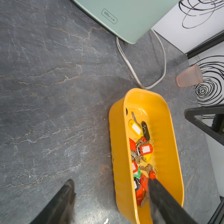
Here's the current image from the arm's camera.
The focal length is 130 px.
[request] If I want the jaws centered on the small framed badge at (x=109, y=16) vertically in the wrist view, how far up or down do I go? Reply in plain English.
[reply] I'd say 143 mm up.
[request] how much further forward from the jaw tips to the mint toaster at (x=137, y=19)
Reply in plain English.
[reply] Looks like 280 mm.
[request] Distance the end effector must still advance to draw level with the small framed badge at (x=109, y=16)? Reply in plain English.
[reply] 277 mm from the fingertips.
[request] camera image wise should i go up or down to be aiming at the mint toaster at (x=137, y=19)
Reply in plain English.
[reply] Looks like up.
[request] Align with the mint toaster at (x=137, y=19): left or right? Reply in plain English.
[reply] It's right for the mint toaster at (x=137, y=19).
